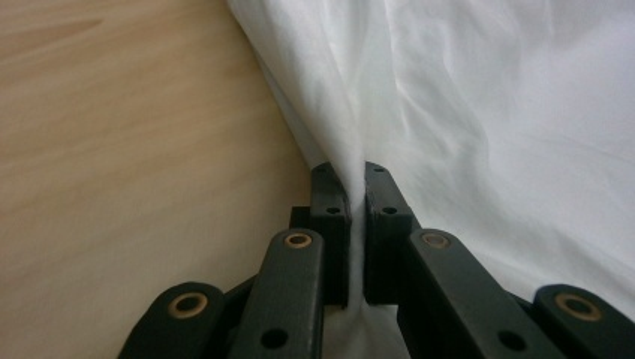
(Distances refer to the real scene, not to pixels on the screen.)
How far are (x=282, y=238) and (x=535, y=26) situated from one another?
0.572ft

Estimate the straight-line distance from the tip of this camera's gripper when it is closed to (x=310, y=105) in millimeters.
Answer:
30

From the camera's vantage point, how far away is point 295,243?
0.075 m

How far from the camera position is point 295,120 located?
12.1cm

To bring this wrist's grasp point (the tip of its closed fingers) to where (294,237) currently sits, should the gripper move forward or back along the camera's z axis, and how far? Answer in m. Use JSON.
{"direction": "back", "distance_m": 0.037}

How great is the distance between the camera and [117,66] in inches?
5.31

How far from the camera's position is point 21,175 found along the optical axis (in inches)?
4.31

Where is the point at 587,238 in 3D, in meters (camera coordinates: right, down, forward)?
(0.097, 0.021, 0.116)

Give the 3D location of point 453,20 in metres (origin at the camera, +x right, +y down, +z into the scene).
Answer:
(0.066, -0.078, 0.158)

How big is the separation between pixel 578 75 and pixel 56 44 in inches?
9.40

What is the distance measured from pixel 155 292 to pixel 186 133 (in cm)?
5.8

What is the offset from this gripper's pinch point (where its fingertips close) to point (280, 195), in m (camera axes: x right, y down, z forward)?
(-0.023, 0.003, 0.003)

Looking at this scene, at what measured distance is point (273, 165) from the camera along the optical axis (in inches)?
4.73

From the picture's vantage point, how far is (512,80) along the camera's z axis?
0.150 metres

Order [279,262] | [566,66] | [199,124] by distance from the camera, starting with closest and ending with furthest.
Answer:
[279,262], [199,124], [566,66]

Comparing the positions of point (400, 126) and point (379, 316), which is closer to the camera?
point (379, 316)

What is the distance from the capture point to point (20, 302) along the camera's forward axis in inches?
3.63

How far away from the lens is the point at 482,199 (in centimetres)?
12.0

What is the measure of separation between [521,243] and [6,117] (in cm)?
18.8

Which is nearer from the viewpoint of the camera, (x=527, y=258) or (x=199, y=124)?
(x=527, y=258)

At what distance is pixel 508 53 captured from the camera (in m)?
0.155

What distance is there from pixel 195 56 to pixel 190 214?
74mm

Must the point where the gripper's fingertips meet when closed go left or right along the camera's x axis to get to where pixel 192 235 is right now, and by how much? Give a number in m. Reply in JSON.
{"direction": "left", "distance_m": 0.051}

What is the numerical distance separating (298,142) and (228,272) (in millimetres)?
52

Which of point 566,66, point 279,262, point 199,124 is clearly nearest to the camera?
point 279,262

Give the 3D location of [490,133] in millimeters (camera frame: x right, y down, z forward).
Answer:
(73, -20, 137)
